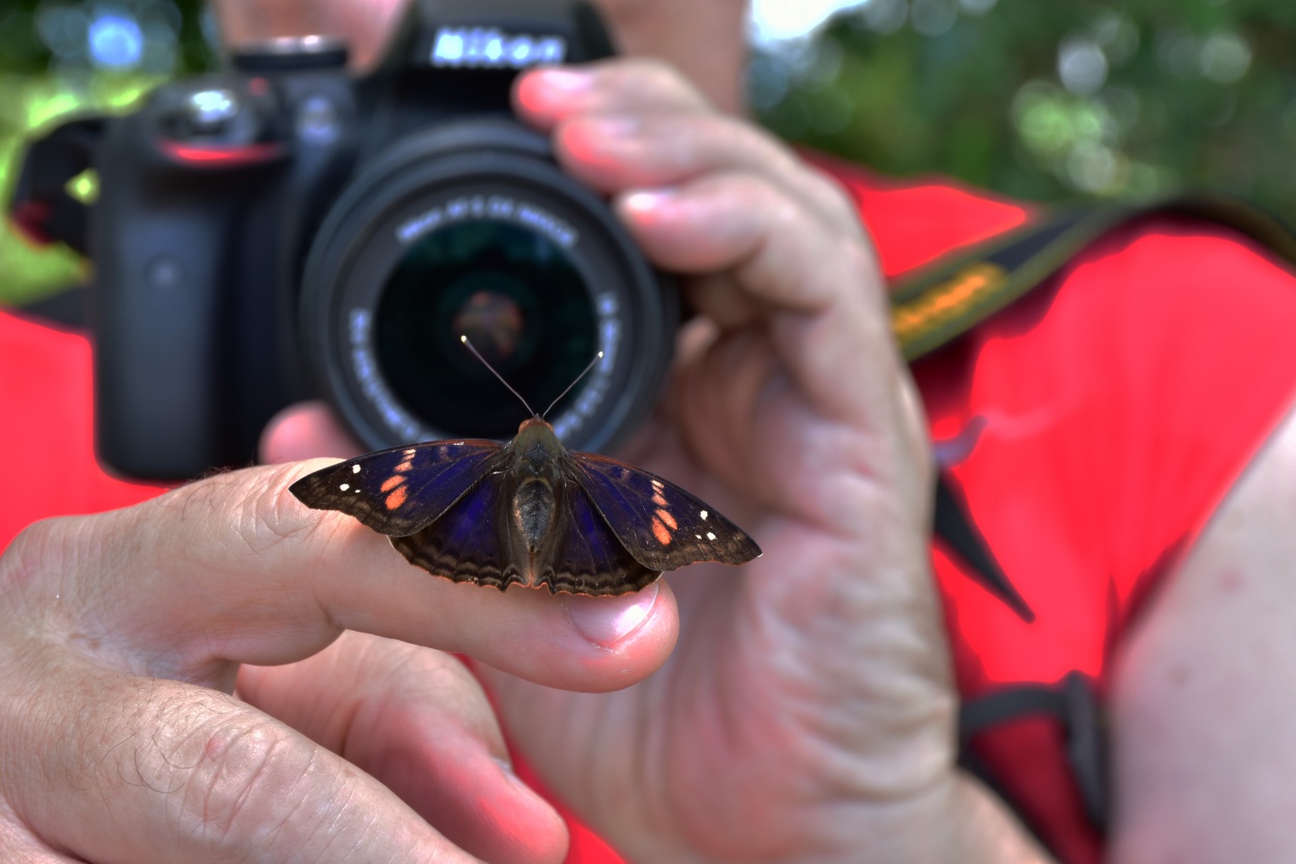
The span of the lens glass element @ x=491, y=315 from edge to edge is 0.038 m.
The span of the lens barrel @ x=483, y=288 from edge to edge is 0.064 m.
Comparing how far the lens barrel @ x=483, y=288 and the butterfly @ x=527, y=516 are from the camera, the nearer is the butterfly.
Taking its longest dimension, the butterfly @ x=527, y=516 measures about 0.060 m.
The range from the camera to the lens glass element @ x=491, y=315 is 0.283 m.
